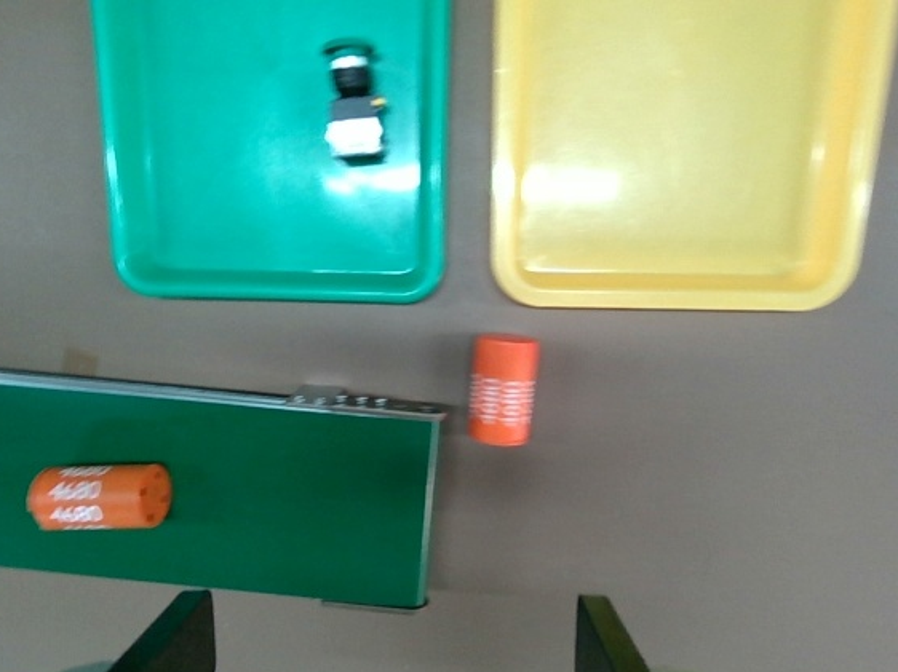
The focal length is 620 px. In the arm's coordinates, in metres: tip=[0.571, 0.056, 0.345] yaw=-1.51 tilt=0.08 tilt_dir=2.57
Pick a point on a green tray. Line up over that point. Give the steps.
Green tray: at (234, 203)
Where the gripper would land: (444, 383)
Error right in the image ≈ -0.163 m
Error up in the image ≈ 0.144 m
Image right, in the arm's axes = (cos(yaw), sin(yaw)) = (cos(-1.51), sin(-1.51)) = (0.061, -0.998)
Image up, in the arm's axes = (-sin(yaw), cos(yaw)) = (0.998, 0.061)
Move = error right * image right + error up * image up = -0.163 * (0.061, -0.998) + 0.144 * (0.998, 0.061) = (0.134, 0.171) m
New position = tip + move = (0.571, 0.056) + (0.134, 0.171) = (0.705, 0.227) m
Length of the move = sqrt(0.134^2 + 0.171^2) = 0.217 m
Lined up before the move (within 0.02 m)? 0.217 >= 0.02, so no
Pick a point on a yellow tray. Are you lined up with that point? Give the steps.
Yellow tray: at (687, 142)
Where the gripper would land: (444, 383)
Error right in the image ≈ 0.184 m
Error up in the image ≈ 0.182 m
Image right, in the arm's axes = (cos(yaw), sin(yaw)) = (cos(-1.51), sin(-1.51)) = (0.061, -0.998)
Image up, in the arm's axes = (-sin(yaw), cos(yaw)) = (0.998, 0.061)
Move = error right * image right + error up * image up = 0.184 * (0.061, -0.998) + 0.182 * (0.998, 0.061) = (0.193, -0.173) m
New position = tip + move = (0.571, 0.056) + (0.193, -0.173) = (0.764, -0.117) m
Length of the move = sqrt(0.193^2 + (-0.173)^2) = 0.259 m
Lined up (within 0.02 m)? 0.259 >= 0.02, so no
